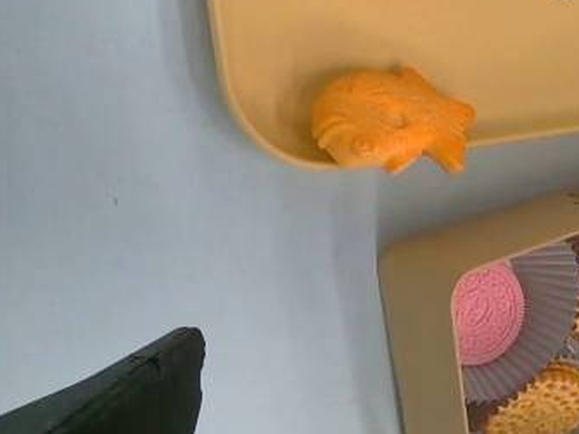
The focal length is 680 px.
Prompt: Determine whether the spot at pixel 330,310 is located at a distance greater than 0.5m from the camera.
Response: nope

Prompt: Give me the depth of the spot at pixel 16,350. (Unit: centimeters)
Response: approx. 22cm

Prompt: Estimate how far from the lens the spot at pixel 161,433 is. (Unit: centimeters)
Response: approx. 13cm

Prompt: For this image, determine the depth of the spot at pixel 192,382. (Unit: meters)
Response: approx. 0.14m

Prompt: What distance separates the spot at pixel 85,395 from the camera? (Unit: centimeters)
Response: approx. 11cm

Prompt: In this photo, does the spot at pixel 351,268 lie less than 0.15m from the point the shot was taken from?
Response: nope

